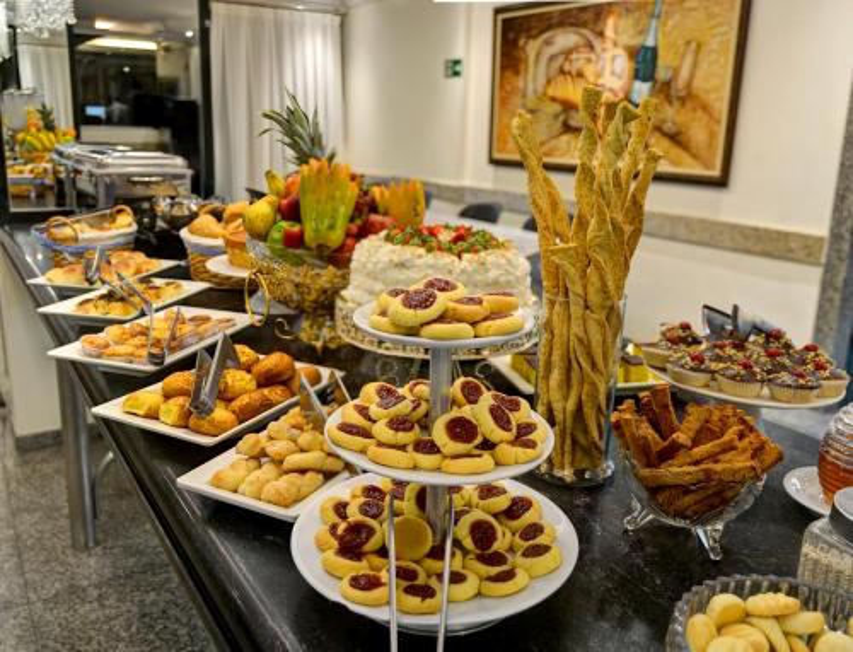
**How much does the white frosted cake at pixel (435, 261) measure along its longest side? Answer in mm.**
259

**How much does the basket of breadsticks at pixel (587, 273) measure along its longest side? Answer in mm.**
470

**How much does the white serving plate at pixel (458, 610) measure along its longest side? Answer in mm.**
261

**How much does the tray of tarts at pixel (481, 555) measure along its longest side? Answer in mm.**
281

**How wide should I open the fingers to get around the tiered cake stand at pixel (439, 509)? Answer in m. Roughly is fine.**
0.25

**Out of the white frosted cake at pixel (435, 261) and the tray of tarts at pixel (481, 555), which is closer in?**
tray of tarts

